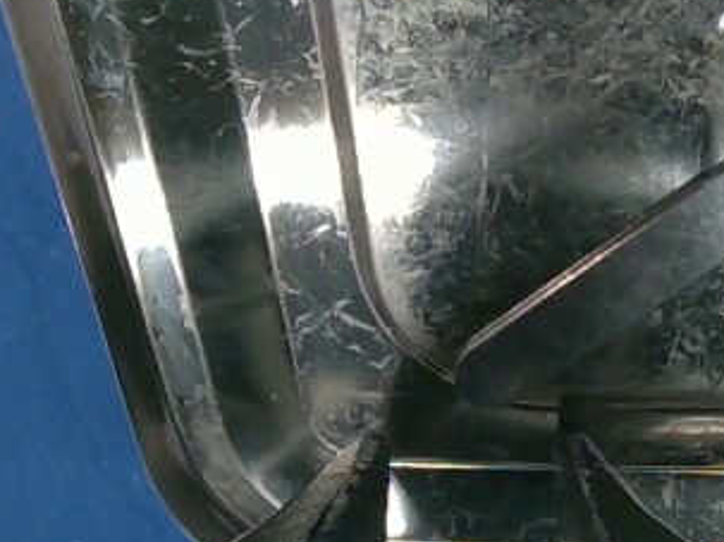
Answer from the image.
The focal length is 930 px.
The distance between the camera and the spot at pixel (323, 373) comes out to 14.9 centimetres.
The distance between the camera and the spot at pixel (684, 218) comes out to 12.0 centimetres.
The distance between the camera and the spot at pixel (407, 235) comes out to 13.4 centimetres.
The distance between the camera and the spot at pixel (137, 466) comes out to 16.9 centimetres.
